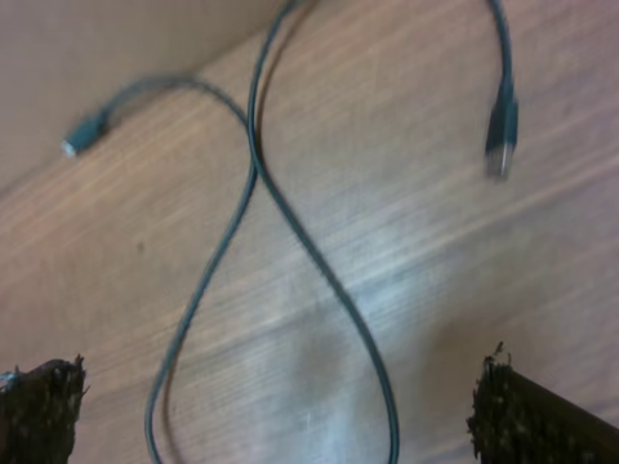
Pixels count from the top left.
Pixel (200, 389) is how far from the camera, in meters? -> 0.226 m.
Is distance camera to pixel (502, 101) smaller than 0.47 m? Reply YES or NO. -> YES.
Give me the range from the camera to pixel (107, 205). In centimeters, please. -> 26.2 cm.
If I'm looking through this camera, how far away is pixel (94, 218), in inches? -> 10.3 in.
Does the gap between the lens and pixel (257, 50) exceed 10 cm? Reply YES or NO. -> YES.
